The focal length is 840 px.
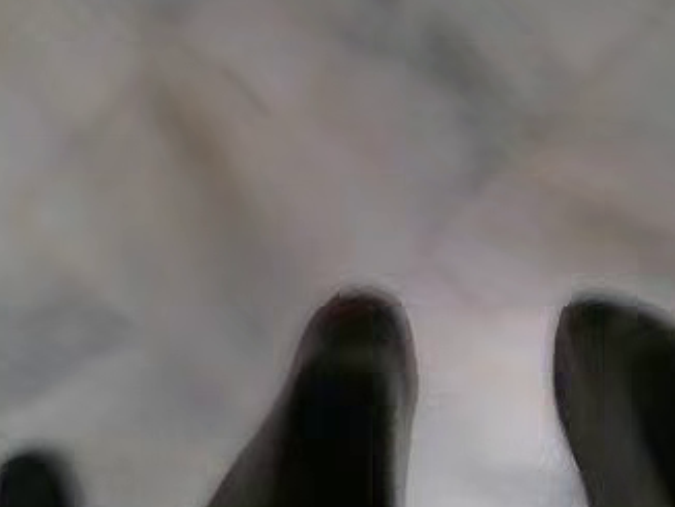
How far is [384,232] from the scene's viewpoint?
27.04 inches

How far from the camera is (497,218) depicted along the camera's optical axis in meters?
0.685

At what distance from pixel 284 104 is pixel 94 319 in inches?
9.35

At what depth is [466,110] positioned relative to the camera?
0.703 meters

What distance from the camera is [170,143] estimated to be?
2.373 feet

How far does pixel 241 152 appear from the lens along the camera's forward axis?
0.712 m

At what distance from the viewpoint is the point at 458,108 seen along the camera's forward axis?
2.309 ft

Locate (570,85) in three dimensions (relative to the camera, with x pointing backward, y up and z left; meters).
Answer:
(-0.711, 0.145, -0.201)

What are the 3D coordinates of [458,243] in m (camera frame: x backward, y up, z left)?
(-0.682, 0.009, -0.100)

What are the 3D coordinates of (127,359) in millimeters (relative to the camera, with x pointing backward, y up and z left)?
(-694, -86, 169)

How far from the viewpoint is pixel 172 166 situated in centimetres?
71.7

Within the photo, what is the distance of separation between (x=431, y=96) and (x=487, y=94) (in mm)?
48

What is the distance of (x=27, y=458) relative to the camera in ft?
2.270

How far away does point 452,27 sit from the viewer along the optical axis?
2.379ft

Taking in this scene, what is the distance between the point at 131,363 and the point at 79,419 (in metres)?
0.060
